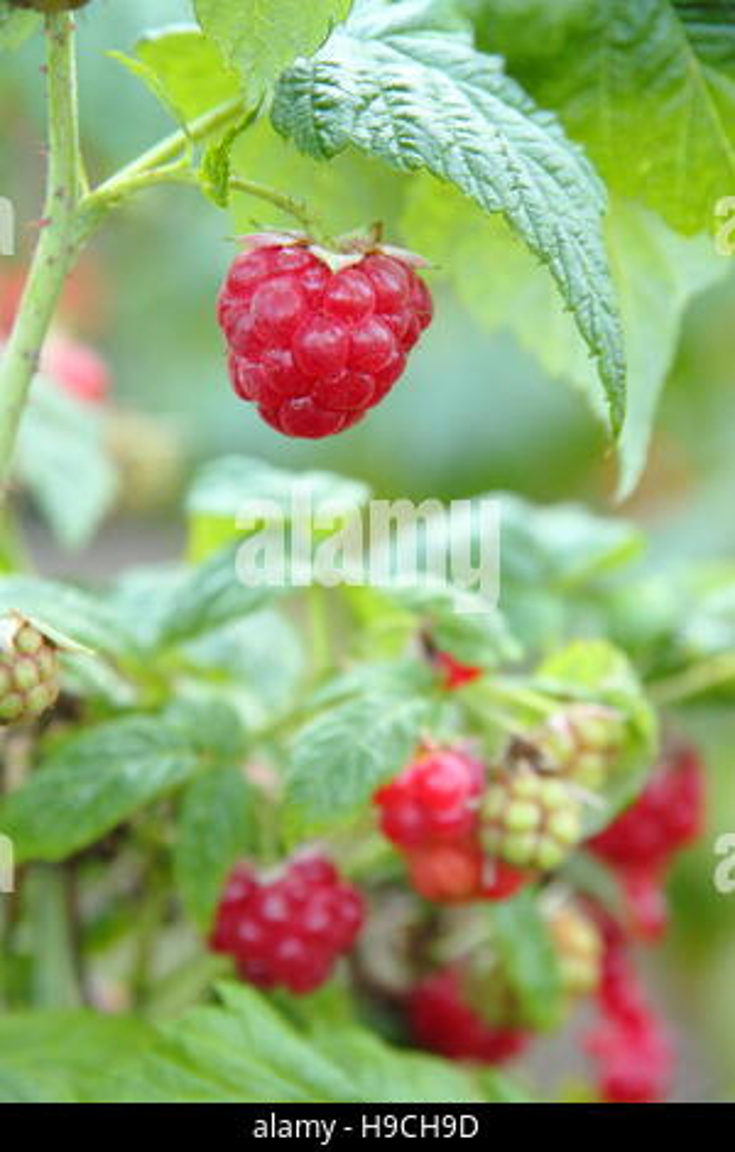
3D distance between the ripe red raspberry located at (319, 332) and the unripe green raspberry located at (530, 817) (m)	0.079
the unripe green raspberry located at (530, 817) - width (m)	0.014
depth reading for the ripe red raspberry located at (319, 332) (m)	0.293
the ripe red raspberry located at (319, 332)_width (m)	0.021
